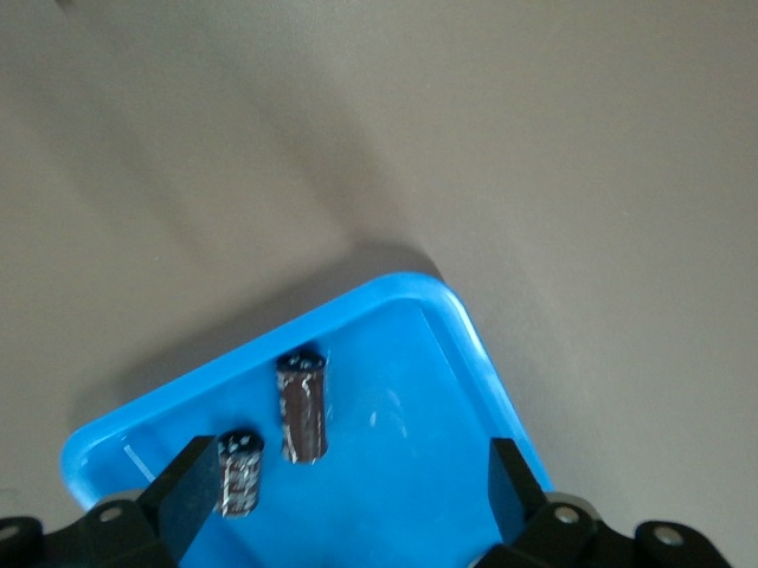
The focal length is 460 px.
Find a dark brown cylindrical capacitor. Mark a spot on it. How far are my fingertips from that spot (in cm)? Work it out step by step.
Where the fingertips would meet: pixel (354, 462), depth ~ 16.4 cm
Dark brown cylindrical capacitor: pixel (299, 369), depth ~ 26.1 cm
Forward = object depth - fingertip depth = 26.1 - 16.4 = 9.7 cm
Right of the fingertips ~ -3.7 cm
Down from the fingertips ~ -1.6 cm
Straight-line distance = sqrt(forward**2 + right**2 + down**2) = sqrt(9.7**2 + (-3.7)**2 + (-1.6)**2) = 10.5 cm
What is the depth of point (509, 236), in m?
0.267
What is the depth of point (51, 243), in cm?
26.2
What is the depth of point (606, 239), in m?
0.268
